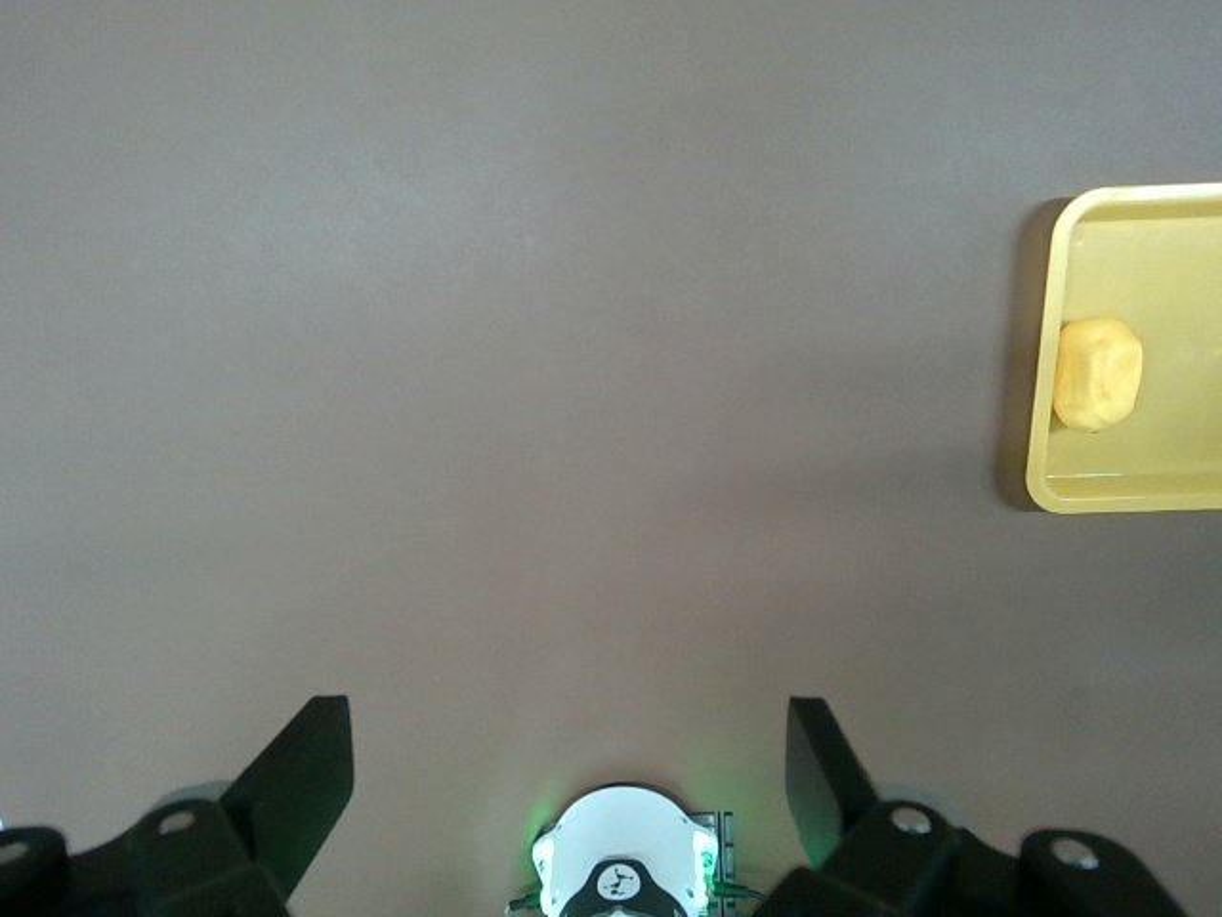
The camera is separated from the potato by 0.576 m.
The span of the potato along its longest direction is 0.089 m.
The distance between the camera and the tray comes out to 0.626 m.
